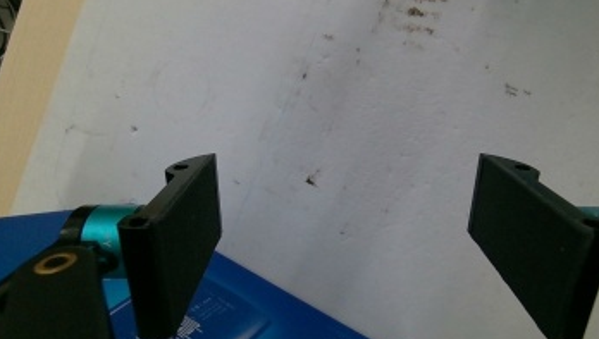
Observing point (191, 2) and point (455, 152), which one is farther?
point (191, 2)

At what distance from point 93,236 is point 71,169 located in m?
0.293

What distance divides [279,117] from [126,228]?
0.684 ft

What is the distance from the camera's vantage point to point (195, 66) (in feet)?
0.959

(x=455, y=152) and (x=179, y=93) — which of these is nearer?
(x=455, y=152)

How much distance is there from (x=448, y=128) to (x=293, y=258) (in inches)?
5.54

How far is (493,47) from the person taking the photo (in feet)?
0.771

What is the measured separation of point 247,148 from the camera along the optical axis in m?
0.281

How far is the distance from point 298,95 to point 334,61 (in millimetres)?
35

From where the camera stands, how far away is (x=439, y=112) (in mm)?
244

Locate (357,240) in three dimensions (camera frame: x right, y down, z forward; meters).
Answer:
(0.040, 0.049, 0.259)

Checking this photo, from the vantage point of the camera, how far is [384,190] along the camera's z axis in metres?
0.254

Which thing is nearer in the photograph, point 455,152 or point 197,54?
point 455,152

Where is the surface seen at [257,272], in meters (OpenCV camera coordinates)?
(-0.031, 0.077, 0.278)

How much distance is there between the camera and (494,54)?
235mm

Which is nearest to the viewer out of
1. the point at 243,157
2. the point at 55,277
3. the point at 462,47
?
the point at 55,277

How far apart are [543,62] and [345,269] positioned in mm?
186

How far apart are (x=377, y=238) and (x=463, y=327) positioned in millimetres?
80

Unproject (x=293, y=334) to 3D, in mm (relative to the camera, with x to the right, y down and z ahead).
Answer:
(-3, 98, 221)

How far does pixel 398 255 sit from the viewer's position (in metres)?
0.251

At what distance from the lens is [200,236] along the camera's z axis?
0.311 feet

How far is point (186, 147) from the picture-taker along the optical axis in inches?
11.62

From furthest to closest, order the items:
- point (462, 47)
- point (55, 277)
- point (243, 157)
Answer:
point (243, 157) > point (462, 47) > point (55, 277)
